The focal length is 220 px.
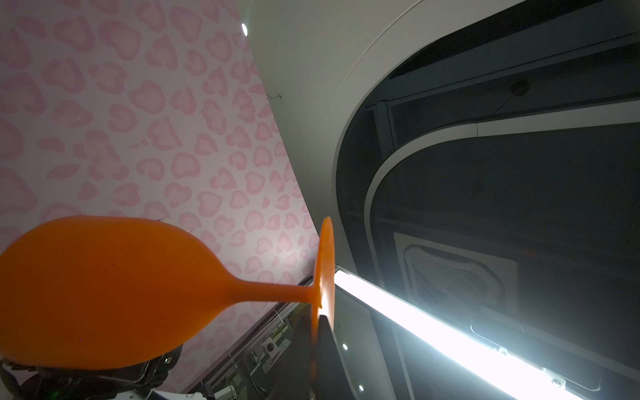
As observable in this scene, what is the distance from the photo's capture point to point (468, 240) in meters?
1.754

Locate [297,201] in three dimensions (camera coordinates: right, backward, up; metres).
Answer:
(-0.054, -0.851, -0.005)

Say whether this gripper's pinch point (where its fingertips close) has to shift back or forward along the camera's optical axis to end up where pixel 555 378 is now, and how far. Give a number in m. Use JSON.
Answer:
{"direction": "forward", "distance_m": 0.294}

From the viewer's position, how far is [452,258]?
1.897 m

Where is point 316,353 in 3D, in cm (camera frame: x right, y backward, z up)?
(0.2, -7.2, -4.6)

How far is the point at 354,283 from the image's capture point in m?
0.782

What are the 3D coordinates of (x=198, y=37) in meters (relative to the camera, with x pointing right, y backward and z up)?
(-0.297, -0.591, 0.402)

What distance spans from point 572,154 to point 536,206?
1.231 feet

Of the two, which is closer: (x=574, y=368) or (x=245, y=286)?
(x=245, y=286)

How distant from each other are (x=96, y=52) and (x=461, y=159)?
210.1 cm

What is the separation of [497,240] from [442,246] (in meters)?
0.379

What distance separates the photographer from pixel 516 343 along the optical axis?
0.426 metres

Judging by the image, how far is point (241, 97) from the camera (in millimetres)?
681

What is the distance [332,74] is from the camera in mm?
1852

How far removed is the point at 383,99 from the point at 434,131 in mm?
824

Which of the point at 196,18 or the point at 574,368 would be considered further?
the point at 196,18

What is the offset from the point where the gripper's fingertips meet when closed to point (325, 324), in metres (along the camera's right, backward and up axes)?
(0.006, 0.010, 0.007)

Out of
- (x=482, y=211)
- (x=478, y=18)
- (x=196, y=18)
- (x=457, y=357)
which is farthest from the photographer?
(x=482, y=211)

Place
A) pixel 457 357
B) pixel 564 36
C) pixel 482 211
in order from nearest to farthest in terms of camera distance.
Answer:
pixel 457 357 → pixel 564 36 → pixel 482 211

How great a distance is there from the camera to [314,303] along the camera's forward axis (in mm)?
86

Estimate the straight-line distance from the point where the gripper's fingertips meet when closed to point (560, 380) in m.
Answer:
0.570

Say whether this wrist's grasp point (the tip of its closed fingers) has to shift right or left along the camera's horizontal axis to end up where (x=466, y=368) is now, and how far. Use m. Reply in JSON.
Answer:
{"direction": "right", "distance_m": 0.341}

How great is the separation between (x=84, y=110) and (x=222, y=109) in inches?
11.58

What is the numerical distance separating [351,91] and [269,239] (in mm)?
1469

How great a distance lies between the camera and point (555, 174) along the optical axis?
1.417 metres

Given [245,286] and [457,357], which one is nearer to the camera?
[245,286]

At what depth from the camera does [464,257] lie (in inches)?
71.30
